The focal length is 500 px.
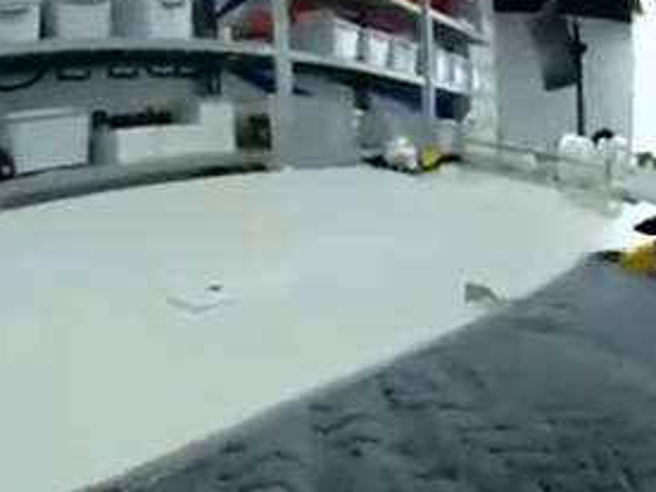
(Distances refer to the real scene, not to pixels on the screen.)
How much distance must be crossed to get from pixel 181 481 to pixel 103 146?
2.39m

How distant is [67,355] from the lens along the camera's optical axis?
0.24 meters

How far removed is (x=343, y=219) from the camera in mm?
624

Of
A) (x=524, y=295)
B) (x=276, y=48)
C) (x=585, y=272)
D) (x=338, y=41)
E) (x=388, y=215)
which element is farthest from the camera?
(x=338, y=41)

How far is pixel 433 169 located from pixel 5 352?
4.192 feet

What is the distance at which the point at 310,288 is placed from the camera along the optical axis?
1.204 feet

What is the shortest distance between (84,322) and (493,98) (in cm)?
533.2

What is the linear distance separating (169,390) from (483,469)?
14.1cm

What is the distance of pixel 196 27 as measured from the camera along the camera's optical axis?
2868 mm

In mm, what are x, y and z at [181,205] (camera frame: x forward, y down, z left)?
(710, -62, 208)

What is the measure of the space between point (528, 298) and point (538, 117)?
569.9 cm

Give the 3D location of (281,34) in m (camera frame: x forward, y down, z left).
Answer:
(2.484, -1.110, 0.170)

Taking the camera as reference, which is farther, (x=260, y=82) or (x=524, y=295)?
(x=260, y=82)

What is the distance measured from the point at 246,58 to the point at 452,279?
8.935ft

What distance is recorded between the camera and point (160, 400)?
206mm

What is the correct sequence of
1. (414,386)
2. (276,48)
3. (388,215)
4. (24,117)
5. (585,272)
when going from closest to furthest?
1. (414,386)
2. (585,272)
3. (388,215)
4. (24,117)
5. (276,48)

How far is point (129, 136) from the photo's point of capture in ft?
7.12

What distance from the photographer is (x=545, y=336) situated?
30.1 centimetres

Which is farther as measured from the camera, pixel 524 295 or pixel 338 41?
pixel 338 41

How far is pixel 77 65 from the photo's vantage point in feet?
7.60

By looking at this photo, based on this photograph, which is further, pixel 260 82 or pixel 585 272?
pixel 260 82

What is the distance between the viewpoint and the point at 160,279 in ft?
1.21

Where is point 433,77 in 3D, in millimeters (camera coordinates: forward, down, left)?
(3648, -1285, -856)
